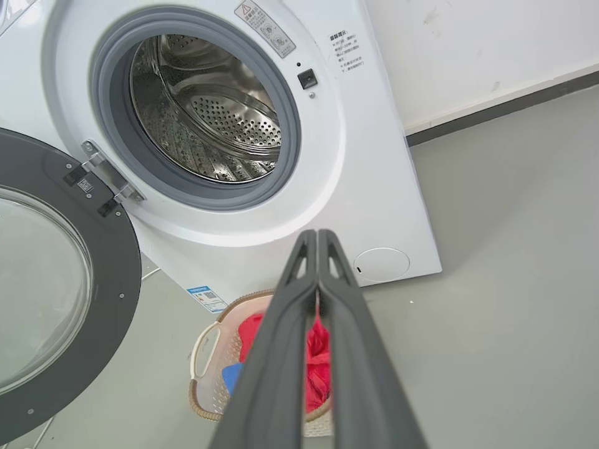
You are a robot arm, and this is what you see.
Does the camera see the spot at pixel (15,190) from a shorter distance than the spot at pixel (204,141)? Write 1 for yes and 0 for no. 1
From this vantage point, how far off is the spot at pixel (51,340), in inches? 19.5 inches.
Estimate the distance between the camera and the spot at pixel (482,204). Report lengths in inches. Roughly 29.6 inches.
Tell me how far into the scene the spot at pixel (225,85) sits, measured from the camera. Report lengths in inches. Depth: 32.4 inches.
